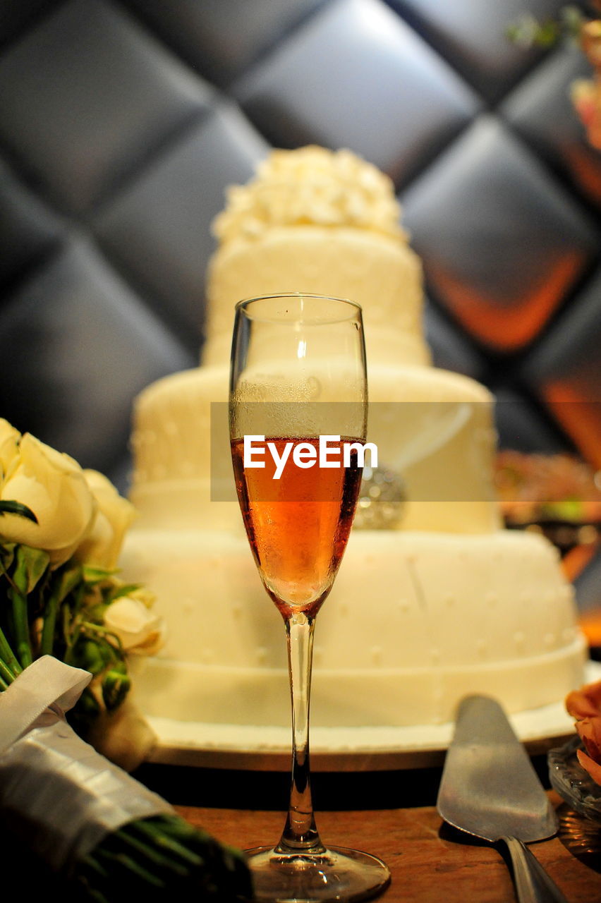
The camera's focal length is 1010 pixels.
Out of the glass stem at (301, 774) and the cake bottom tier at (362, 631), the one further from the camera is the cake bottom tier.
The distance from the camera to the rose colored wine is 43.2 cm.
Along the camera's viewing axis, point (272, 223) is 79.9 cm out.
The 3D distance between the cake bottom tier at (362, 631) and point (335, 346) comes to 22.1 cm.
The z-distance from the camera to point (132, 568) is 63.9 cm.
